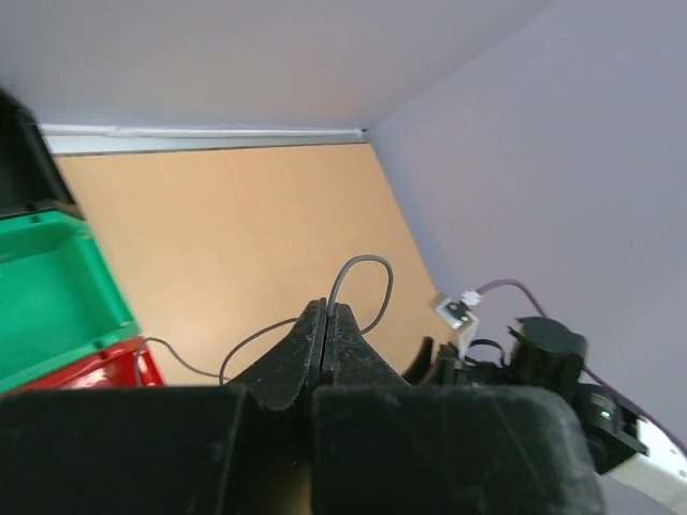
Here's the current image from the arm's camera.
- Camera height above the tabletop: 448mm
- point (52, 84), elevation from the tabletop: 65mm
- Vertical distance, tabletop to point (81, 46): 123mm
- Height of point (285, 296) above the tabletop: 0mm
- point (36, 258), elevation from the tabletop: 0mm
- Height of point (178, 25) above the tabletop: 171mm
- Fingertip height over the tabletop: 344mm
